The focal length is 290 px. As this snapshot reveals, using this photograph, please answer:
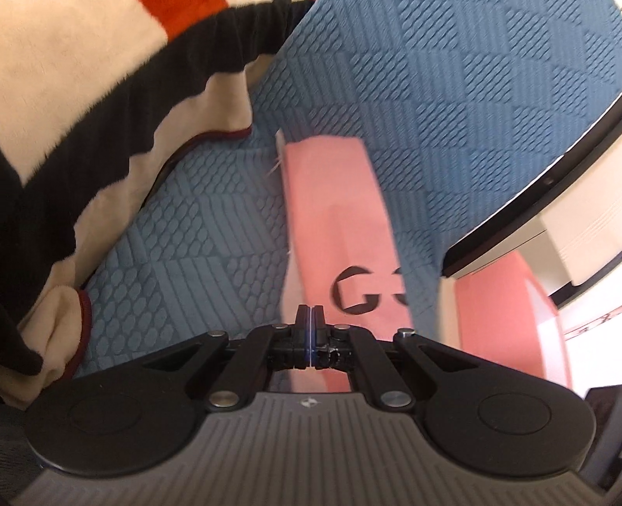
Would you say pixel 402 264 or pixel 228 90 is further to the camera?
pixel 402 264

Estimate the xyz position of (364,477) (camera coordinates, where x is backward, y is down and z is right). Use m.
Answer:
(-0.038, 0.040, 0.010)

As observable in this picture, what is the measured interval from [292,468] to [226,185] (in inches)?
11.42

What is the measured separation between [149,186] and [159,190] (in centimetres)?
1.1

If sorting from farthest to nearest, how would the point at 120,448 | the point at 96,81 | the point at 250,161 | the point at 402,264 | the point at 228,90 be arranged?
the point at 402,264
the point at 250,161
the point at 228,90
the point at 96,81
the point at 120,448

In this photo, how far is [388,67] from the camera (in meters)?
0.291

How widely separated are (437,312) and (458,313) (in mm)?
65

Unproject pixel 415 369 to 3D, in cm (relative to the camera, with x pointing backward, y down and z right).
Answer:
(-7.3, 3.5, 3.0)

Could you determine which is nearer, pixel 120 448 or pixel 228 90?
pixel 120 448

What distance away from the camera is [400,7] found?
234 millimetres

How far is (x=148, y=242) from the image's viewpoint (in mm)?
220

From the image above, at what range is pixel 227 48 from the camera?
0.207 metres

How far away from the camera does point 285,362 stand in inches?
3.79

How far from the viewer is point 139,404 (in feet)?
0.170

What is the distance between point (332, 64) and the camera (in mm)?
301

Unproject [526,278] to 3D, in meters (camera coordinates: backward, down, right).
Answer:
(-0.370, 0.054, 0.350)

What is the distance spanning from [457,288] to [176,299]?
459 millimetres

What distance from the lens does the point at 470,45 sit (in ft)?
0.797

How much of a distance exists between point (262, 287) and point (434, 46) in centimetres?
33.2

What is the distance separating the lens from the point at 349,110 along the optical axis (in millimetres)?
341

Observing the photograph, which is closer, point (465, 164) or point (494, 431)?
point (494, 431)

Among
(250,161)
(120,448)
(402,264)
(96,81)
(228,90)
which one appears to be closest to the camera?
(120,448)

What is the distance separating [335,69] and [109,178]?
276 mm
